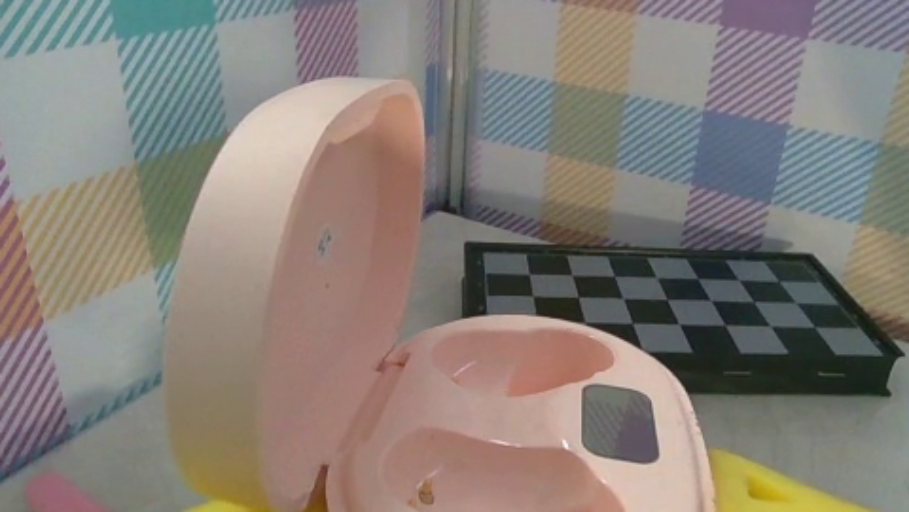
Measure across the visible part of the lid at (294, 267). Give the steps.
True size ≈ 3.8 cm
Edge pixels: (248, 503), (332, 81)
Apparent size = √((332 − 248)² + (503 − 81)²) = 430 px
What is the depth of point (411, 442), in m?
0.077
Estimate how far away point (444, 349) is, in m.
0.099
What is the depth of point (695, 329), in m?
0.619
